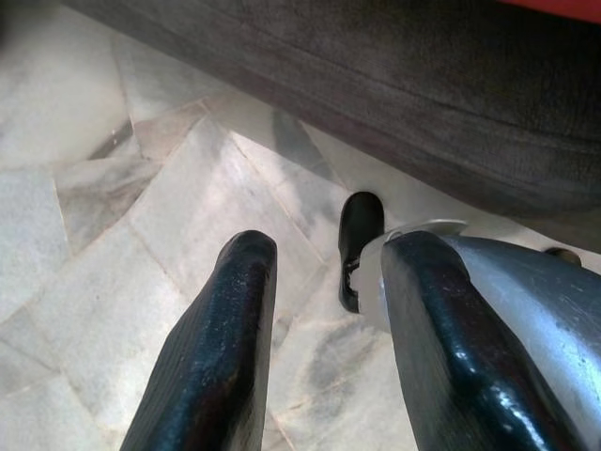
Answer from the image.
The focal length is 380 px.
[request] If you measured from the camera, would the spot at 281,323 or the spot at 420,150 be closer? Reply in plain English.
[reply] Pretty sure it's the spot at 420,150.
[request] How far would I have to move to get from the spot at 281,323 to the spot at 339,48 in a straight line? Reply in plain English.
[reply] I get 50.6 cm.
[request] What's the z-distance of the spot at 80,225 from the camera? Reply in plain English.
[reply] Maybe 67.3 cm.
